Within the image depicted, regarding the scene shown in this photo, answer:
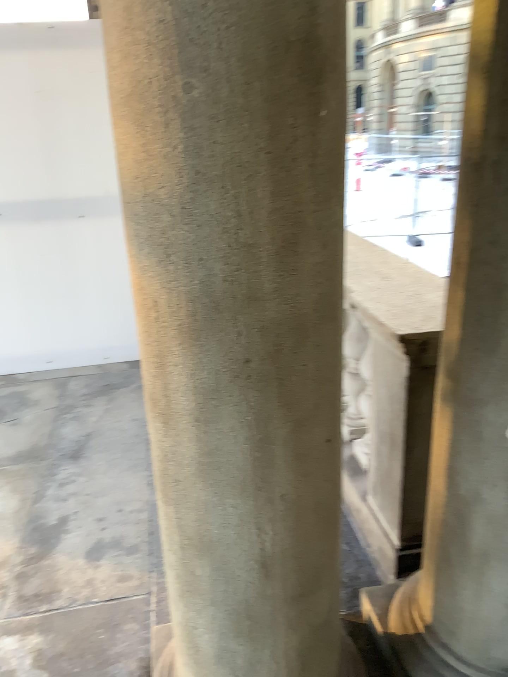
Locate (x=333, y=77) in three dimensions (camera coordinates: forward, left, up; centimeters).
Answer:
(87, -12, 39)

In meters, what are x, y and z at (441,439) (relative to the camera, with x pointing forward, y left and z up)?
(1.30, -0.44, -0.25)

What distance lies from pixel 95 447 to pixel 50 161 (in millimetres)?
1763

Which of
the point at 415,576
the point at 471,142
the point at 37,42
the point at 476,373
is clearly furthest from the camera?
the point at 37,42

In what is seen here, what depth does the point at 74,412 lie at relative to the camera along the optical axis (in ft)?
10.6

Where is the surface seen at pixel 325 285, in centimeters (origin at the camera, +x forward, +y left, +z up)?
(99, -13, 8)

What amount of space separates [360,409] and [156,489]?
131 cm

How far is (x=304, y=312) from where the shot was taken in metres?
0.95

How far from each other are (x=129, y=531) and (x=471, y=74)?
78.2 inches

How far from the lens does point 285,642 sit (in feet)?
3.94

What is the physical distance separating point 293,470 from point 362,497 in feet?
3.87

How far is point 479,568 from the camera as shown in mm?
1313

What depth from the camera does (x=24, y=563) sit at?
84.2 inches

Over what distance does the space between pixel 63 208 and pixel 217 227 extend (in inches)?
116

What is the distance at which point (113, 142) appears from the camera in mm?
920

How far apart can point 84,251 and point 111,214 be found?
0.30 m

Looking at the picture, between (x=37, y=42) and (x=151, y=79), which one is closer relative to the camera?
(x=151, y=79)

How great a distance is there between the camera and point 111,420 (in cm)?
313

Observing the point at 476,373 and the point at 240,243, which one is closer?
the point at 240,243

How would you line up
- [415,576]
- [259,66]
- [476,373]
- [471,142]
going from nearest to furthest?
[259,66] → [471,142] → [476,373] → [415,576]

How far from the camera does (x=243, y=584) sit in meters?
1.12

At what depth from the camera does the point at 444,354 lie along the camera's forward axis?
124 centimetres

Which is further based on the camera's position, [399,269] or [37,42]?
[37,42]
